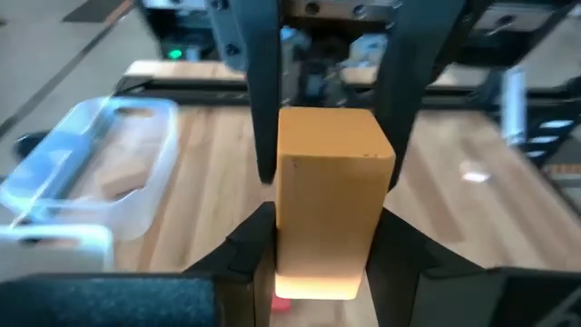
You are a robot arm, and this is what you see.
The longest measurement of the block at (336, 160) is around 2.6 inches.
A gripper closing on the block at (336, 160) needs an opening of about 1.1 inches.
